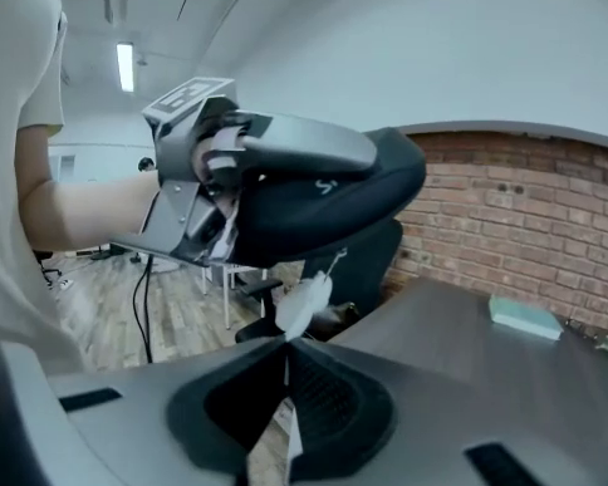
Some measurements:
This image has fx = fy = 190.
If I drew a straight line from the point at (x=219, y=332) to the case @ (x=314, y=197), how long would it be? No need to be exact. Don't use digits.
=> One hundred sixty-seven centimetres
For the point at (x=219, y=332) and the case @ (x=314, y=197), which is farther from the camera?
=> The point at (x=219, y=332)
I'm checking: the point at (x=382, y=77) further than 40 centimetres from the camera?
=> Yes
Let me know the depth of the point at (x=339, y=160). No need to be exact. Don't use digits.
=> Eleven centimetres
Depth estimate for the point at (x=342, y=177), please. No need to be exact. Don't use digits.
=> Twelve centimetres
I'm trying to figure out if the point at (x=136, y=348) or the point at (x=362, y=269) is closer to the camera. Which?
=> The point at (x=362, y=269)
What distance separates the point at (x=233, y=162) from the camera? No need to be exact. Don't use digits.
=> Twelve centimetres
